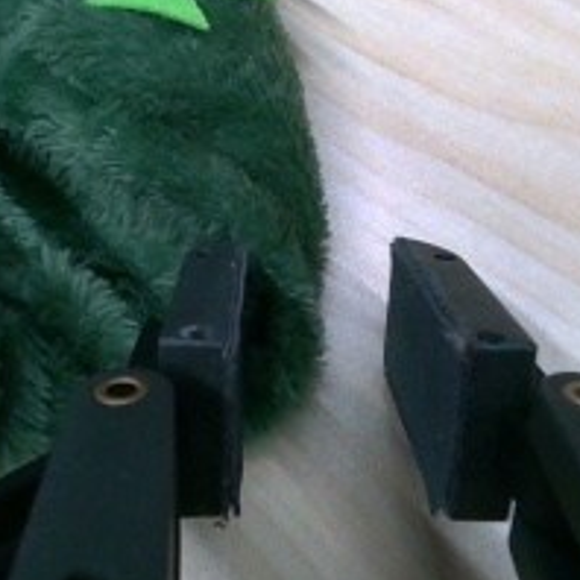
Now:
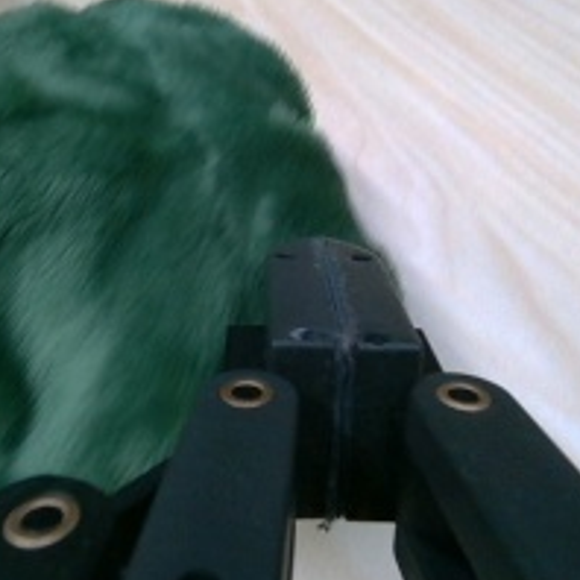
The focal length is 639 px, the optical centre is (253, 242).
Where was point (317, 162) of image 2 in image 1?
moved
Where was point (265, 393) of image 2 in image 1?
on the gripper
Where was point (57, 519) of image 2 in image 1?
on the gripper
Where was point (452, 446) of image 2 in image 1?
on the gripper
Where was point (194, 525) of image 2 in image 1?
on the gripper
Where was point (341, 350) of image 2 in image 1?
on the gripper
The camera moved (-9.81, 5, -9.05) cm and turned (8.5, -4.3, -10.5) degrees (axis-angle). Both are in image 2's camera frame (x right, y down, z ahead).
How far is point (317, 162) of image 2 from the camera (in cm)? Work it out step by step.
Same point in image 1: it moved, so can't triangulate
Depth by eye ~ 14.3 cm
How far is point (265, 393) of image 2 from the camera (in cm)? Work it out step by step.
Same point in image 1: it moves with the camera, so can't triangulate
Depth by eye ~ 7.0 cm
